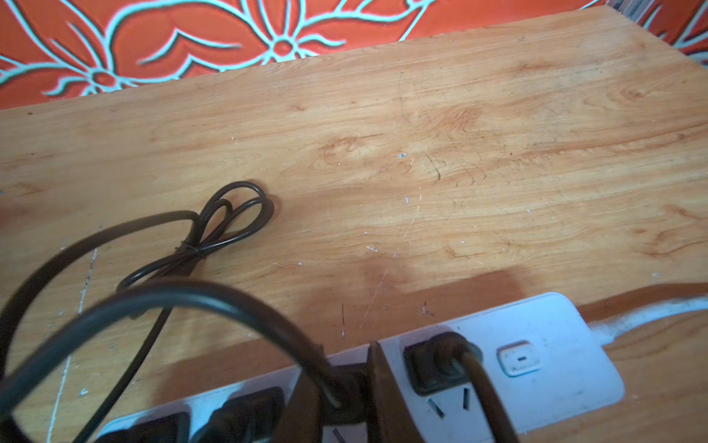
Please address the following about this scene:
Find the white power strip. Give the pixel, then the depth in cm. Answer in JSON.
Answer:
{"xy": [537, 346], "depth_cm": 11.5}

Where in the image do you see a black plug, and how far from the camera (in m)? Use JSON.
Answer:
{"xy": [345, 379], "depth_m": 0.074}

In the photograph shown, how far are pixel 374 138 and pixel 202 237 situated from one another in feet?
0.532

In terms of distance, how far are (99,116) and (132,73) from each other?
0.269 ft

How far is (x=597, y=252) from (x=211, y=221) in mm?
273

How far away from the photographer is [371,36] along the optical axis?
0.328 metres

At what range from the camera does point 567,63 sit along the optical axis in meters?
0.261

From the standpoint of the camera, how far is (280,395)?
0.109 metres

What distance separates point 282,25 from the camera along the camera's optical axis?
310 millimetres

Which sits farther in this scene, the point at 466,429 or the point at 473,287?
the point at 473,287

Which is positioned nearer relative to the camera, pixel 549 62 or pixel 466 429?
pixel 466 429

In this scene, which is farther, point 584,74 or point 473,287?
point 584,74

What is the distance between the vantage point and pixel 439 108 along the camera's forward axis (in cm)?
24.1

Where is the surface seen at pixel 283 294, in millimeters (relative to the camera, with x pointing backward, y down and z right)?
(-163, 48, -41)

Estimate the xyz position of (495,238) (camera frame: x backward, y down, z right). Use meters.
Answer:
(-0.171, 0.014, 0.103)

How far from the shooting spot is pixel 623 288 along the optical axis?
14.9 centimetres

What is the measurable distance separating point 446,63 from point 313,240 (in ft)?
0.795

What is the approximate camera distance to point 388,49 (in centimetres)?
30.1

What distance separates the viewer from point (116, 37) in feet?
0.965
